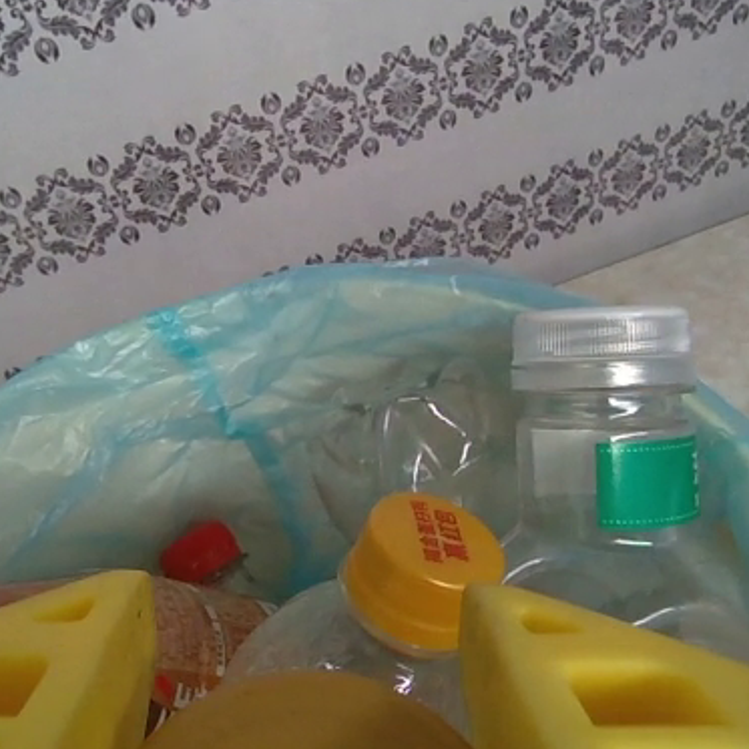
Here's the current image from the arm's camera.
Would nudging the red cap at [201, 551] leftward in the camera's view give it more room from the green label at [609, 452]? yes
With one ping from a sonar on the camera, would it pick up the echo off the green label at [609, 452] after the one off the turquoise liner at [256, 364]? no
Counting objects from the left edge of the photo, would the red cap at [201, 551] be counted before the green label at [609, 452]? yes
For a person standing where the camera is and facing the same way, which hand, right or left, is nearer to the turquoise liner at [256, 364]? left
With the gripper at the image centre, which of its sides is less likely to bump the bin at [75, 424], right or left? right
